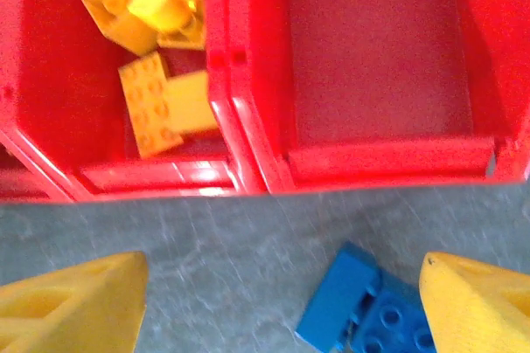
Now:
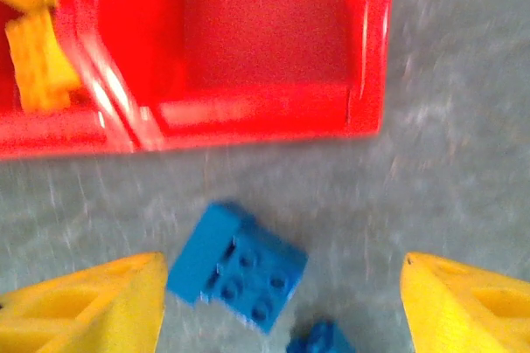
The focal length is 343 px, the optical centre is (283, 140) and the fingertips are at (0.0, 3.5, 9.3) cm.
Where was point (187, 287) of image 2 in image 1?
[322, 335]
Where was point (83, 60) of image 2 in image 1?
[231, 115]
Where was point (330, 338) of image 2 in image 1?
out of view
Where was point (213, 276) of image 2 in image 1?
[350, 326]
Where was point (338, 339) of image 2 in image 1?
out of view
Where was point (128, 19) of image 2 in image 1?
[263, 71]
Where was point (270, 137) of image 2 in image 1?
[403, 184]
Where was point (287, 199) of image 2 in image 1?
[407, 241]
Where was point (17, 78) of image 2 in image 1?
[132, 119]
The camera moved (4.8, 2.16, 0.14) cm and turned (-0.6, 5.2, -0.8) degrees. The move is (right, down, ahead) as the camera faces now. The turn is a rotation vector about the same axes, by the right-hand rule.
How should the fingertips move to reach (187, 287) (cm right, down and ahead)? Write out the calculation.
In image 1: (322, 335)
Lens distortion: small
With the camera's turn undone = (322, 335) rotated by (0.6, -5.2, 0.8) degrees = (288, 329)
Parallax in x = 288 - 187 = 101 px
Pixels from centre = 288 - 283 = 5 px
Depth = (focal length · move right - pixels from centre · move ahead) / parallax = (343 · 4.8 - 5 · 0.14) / 101 = (1646.4 - 0.7) / 101 = 1645.7 / 101 = 16.3 cm
Right of the camera = (x - centre x) · depth / focal length = (187 - 283) · 16.3 / 343 = -4.6 cm
Down from the camera = (y - centre y) · depth / focal length = (287 - 140) · 16.3 / 343 = 7.0 cm
Offset = (right, down, depth) - fingertips = (-4.6, 7.0, 16.3) - (0.0, 3.5, 9.3) = (-4.6, 3.5, 7.0) cm
Between the fingers? no
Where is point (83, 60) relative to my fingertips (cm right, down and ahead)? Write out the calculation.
In image 1: (231, 115)
Lens distortion: small
With the camera's turn undone = (231, 115) rotated by (0.6, -5.2, 0.8) degrees = (199, 110)
Parallax in x = 199 - 83 = 116 px
Pixels from centre = 199 - 283 = -84 px
Depth = (focal length · move right - pixels from centre · move ahead) / parallax = (343 · 4.8 - (-84) · 0.14) / 116 = (1646.4 - (-11.76)) / 116 = 1658.16 / 116 = 14.3 cm
Right of the camera = (x - centre x) · depth / focal length = (83 - 283) · 14.3 / 343 = -8.3 cm
Down from the camera = (y - centre y) · depth / focal length = (60 - 140) · 14.3 / 343 = -3.3 cm
Offset = (right, down, depth) - fingertips = (-8.3, -3.3, 14.3) - (0.0, 3.5, 9.3) = (-8.3, -6.8, 5.0) cm
Between the fingers? no
